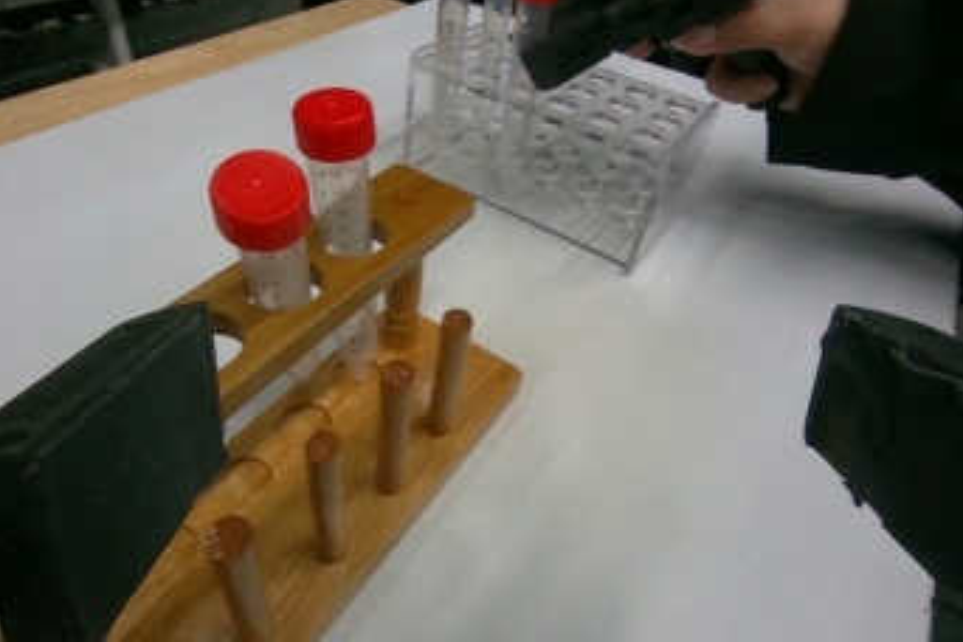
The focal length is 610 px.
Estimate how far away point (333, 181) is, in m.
0.163
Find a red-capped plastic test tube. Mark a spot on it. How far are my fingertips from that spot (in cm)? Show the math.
Where the fingertips would meet: at (508, 345), depth ≈ 11.4 cm
Red-capped plastic test tube: at (260, 181), depth ≈ 13.1 cm
Ahead = object depth − fingertip depth = 13.1 − 11.4 = 1.7 cm
Right of the fingertips ≈ -5.1 cm
Down from the fingertips ≈ -3.4 cm
Total distance = √(ahead² + right² + down²) = √(1.7² + (-5.1)² + (-3.4)²) = 6.4 cm
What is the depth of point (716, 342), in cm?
29.8
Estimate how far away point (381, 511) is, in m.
0.201
